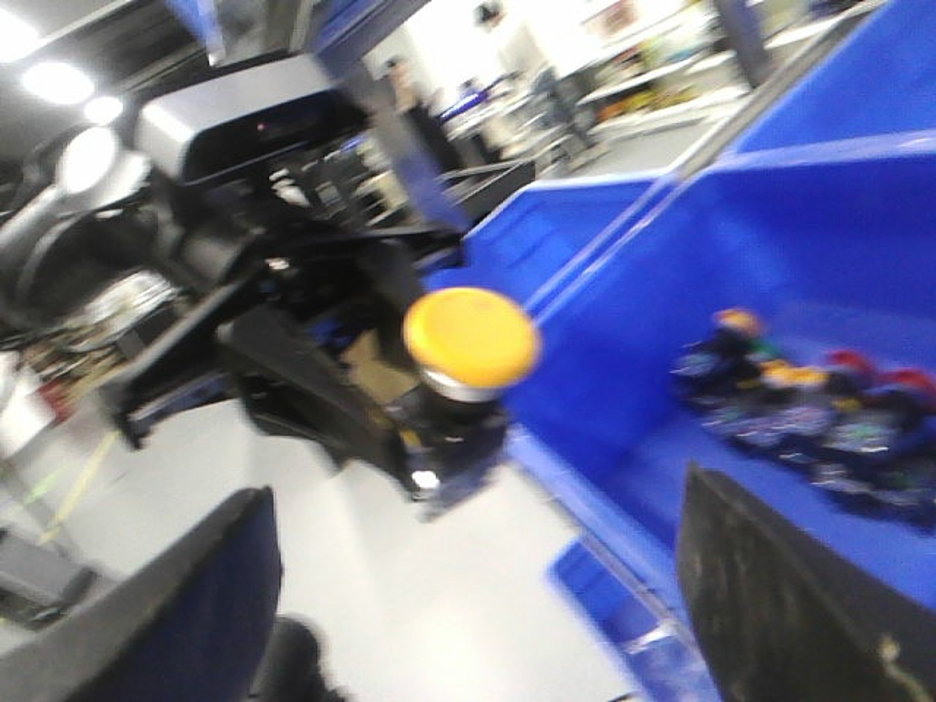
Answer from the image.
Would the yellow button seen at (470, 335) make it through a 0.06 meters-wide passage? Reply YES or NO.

YES

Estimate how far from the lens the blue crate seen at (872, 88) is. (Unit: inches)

27.4 inches

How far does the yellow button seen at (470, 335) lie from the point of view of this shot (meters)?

0.204 meters

